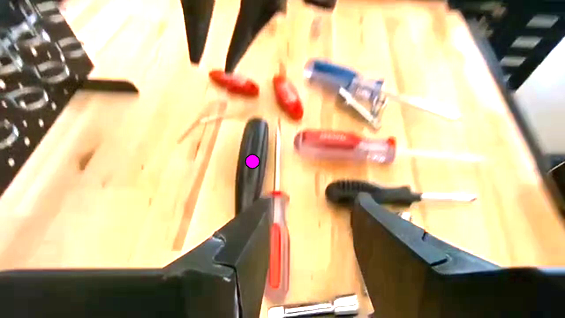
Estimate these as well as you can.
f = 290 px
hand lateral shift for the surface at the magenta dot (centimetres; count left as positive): 4.3
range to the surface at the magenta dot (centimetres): 28.5
